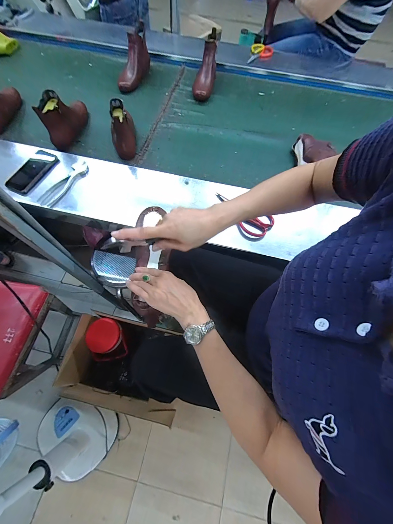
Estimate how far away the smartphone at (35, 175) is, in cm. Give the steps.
Edge pixels: (12, 191), (51, 153)
Actual size across the view ≈ 17.9 cm
Size in the image = √((51 − 12)² + (191 − 153)²) = 54 px
Focal length ≈ 200 px
Depth = focal length × actual size ÷ size in the image = 200 × 17.9 ÷ 54 = 66.3 cm
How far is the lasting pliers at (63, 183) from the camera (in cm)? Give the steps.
Edge pixels: (42, 206), (86, 163)
Actual size across the view ≈ 19.7 cm
Size in the image = √((86 − 42)² + (206 − 163)²) = 62 px
Depth = focal length × actual size ÷ size in the image = 200 × 19.7 ÷ 62 = 63.5 cm
